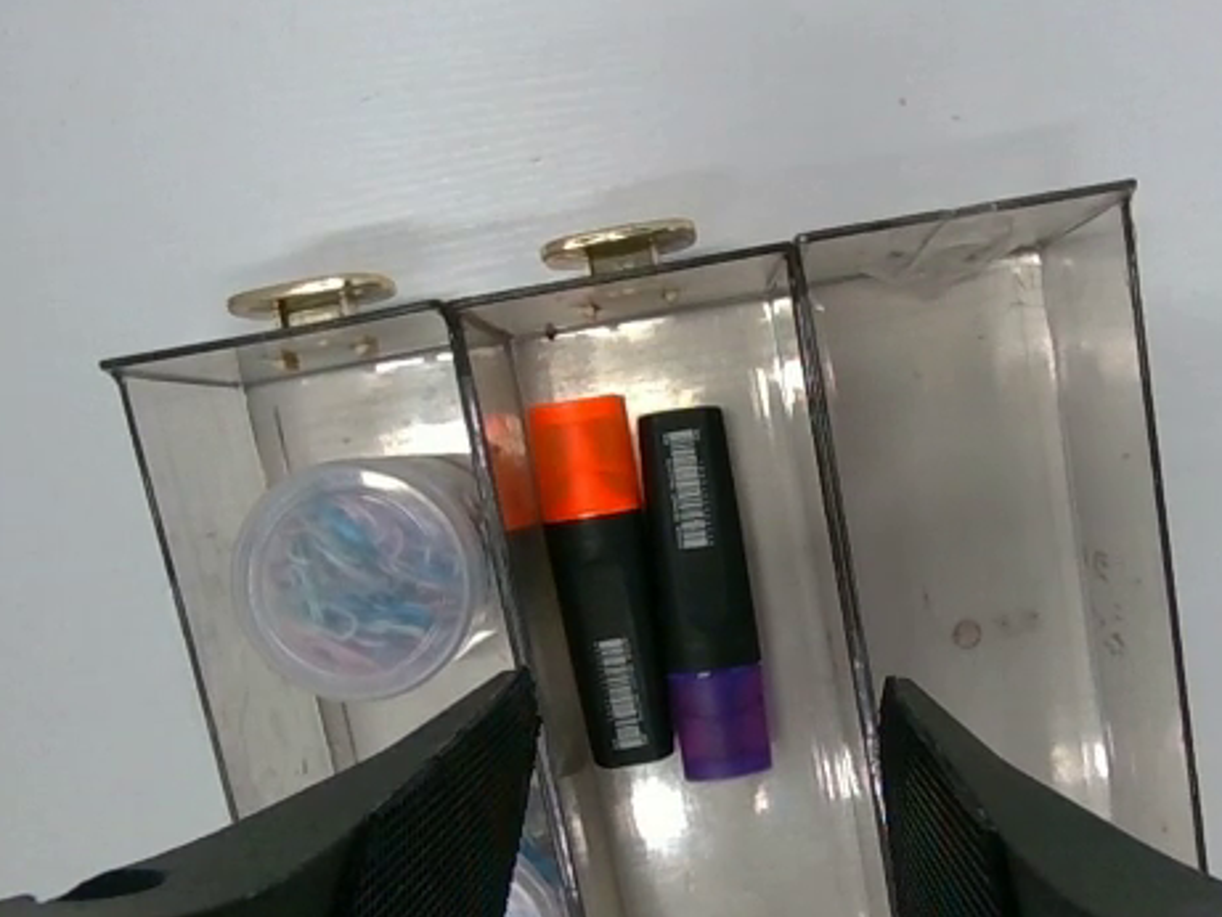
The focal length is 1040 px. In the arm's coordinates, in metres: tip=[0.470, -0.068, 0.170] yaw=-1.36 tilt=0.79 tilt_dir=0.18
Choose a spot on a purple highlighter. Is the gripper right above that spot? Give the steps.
Purple highlighter: at (709, 629)
Spot straight below the gripper: (713, 588)
Error right in the picture ≈ -0.001 m
Error up in the picture ≈ -0.011 m
Picture right, in the arm's axes = (cos(yaw), sin(yaw)) = (cos(-1.36), sin(-1.36)) = (0.209, -0.978)
Picture up, in the arm's axes = (-sin(yaw), cos(yaw)) = (0.978, 0.209)
Move = error right × picture right + error up × picture up = -0.001 × (0.209, -0.978) + (-0.011) × (0.978, 0.209) = (-0.011, -0.001) m
Target = tip + move = (0.470, -0.068) + (-0.011, -0.001) = (0.459, -0.069) m
Length of the move = √((-0.011)² + (-0.001)²) = 0.011 m
Lined up (within 0.02 m)? 0.011 < 0.02, so yes
